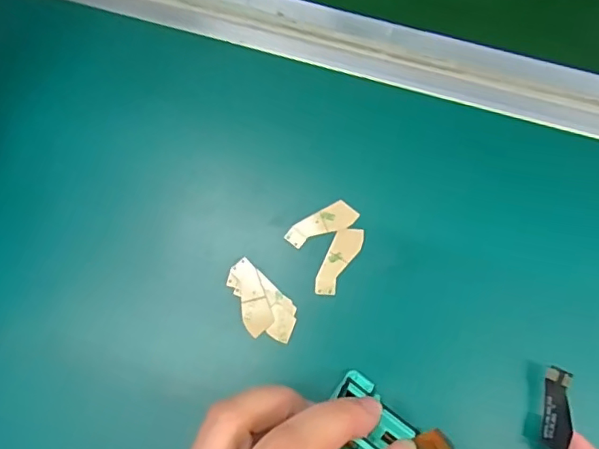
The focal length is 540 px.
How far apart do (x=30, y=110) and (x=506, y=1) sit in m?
0.320

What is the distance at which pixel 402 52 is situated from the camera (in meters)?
0.297

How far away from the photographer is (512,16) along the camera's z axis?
13.94 inches

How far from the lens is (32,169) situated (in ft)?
1.322

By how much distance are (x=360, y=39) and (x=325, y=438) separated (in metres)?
0.211

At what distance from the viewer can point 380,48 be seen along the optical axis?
29.8 centimetres

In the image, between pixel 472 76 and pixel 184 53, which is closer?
pixel 472 76

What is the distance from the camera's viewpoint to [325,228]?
27.3 cm

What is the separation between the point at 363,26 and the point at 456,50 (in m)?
0.053

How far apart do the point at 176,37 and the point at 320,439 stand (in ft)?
0.766

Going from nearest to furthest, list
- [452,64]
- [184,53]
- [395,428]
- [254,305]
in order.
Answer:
[395,428], [254,305], [452,64], [184,53]

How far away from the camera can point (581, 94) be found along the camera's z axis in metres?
0.287

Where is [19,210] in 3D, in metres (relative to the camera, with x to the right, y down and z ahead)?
(-0.208, -0.010, 0.412)

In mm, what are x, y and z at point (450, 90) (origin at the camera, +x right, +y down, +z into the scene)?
(83, -74, 295)

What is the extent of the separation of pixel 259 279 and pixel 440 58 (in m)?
0.155

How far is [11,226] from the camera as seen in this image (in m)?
0.413

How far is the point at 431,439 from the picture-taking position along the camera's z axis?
8.25 inches

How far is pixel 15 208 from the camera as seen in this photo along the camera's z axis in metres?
0.410

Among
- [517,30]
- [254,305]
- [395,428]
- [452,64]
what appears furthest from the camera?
[517,30]

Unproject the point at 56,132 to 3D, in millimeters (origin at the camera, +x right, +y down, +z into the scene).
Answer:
(-170, -64, 387)

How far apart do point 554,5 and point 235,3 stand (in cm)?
21.2

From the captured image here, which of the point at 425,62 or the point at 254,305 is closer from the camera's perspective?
the point at 254,305

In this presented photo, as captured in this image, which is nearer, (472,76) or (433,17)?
(472,76)
